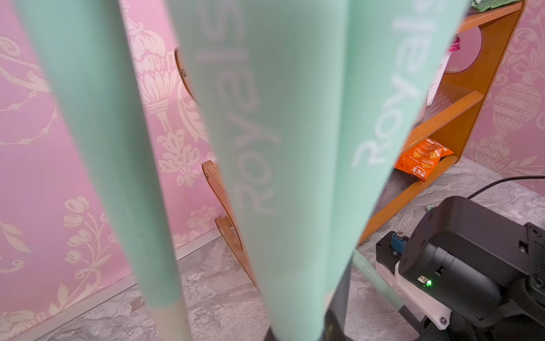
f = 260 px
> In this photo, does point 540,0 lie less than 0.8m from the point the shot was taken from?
yes
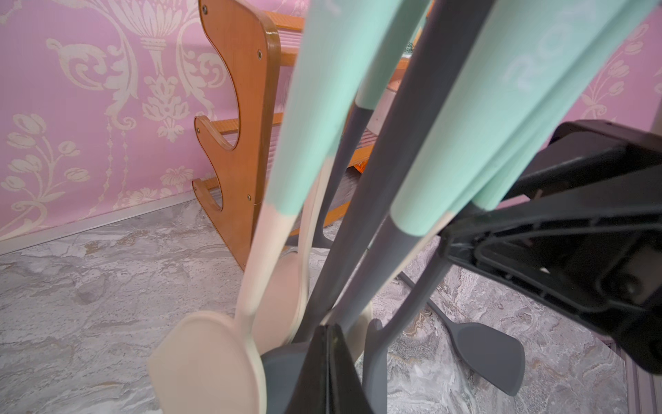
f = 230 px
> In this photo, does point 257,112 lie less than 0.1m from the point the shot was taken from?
no
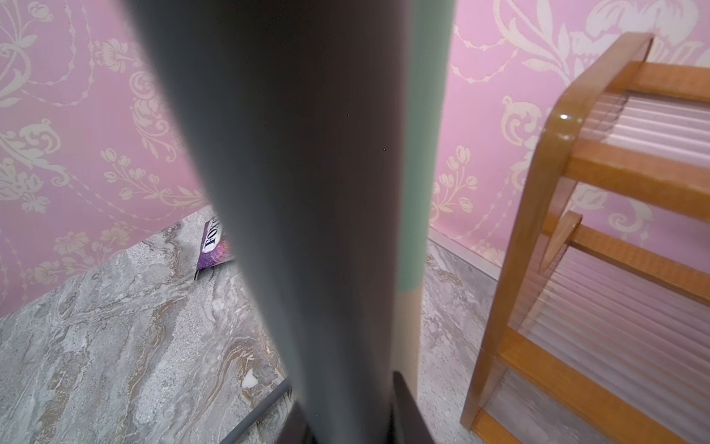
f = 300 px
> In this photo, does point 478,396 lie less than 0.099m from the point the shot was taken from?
no
